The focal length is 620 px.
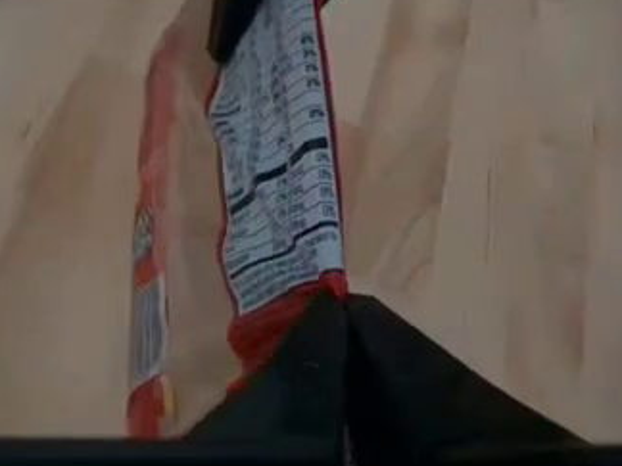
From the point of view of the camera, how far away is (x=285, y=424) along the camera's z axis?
0.062 metres

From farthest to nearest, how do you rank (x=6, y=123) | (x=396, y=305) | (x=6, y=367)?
(x=396, y=305) → (x=6, y=123) → (x=6, y=367)

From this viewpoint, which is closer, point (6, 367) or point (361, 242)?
point (6, 367)

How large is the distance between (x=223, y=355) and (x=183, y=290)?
2.0cm

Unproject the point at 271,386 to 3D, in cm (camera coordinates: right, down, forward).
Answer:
(-0.5, 1.7, 7.1)

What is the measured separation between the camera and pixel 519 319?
0.320 metres

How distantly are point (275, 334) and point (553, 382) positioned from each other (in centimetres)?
24.2

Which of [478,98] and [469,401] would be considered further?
[478,98]

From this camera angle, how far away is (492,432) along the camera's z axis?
61 millimetres

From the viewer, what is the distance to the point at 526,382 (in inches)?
12.24

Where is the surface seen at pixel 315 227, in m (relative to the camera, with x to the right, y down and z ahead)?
(0.001, -0.001, 0.114)

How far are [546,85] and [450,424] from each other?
35.5cm

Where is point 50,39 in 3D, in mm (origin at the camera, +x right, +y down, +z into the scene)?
(-117, -88, 274)

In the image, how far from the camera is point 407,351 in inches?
3.20

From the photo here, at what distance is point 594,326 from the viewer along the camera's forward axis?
336 mm

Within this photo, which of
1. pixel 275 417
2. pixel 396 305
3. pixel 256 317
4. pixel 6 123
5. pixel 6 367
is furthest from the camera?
pixel 396 305

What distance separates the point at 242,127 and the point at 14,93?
16.7cm

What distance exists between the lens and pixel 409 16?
355mm

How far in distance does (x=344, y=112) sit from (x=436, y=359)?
253 millimetres

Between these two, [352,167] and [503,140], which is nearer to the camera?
[352,167]

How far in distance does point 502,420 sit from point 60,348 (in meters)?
0.212

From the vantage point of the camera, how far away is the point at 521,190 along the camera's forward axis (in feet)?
1.133

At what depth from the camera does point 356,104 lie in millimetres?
323
